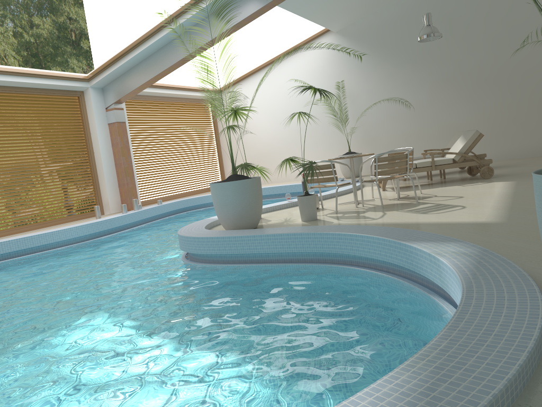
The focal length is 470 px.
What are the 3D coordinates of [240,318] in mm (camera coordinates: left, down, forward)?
(227, 841, 3447)

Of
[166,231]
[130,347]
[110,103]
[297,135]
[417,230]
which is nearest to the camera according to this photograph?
[130,347]

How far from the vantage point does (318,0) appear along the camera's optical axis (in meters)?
10.9

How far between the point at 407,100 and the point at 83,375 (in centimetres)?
1089

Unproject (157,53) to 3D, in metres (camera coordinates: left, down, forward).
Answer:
(2.51, -3.34, 10.44)

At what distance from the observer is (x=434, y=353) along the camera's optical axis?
1.75m

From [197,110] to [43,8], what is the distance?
1031 centimetres

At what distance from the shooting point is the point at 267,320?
3314 mm

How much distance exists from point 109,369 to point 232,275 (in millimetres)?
2013

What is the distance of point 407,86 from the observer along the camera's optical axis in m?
12.8

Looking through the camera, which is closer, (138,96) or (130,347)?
(130,347)

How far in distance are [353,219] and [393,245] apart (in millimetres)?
1841

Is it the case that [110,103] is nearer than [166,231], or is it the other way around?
[166,231]

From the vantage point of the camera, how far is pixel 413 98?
12.7 meters

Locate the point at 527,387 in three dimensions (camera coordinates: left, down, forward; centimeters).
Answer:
(-87, 62, 159)

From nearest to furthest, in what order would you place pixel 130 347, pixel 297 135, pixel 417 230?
pixel 130 347
pixel 417 230
pixel 297 135

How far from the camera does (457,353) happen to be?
5.66ft

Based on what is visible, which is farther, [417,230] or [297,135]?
[297,135]

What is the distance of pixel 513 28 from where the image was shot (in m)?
11.4

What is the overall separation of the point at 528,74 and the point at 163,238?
374 inches

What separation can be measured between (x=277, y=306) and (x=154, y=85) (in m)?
10.6

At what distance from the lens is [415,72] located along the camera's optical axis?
1262cm

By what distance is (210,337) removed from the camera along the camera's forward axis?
10.3 feet
